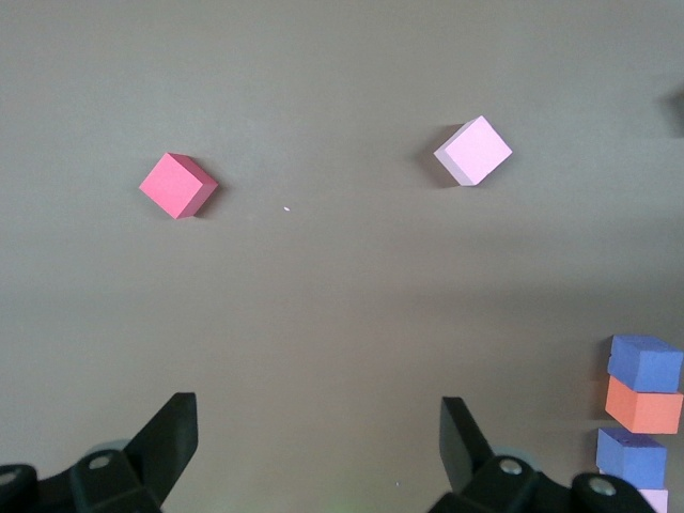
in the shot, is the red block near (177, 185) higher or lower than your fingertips higher
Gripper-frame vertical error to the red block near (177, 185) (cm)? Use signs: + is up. 12.6
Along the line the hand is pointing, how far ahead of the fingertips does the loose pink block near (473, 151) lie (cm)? 35.2
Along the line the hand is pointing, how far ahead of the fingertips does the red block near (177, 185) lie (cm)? 36.9
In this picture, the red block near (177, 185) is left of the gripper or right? left
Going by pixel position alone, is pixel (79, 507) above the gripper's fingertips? no
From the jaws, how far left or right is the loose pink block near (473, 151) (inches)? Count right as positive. 6.5
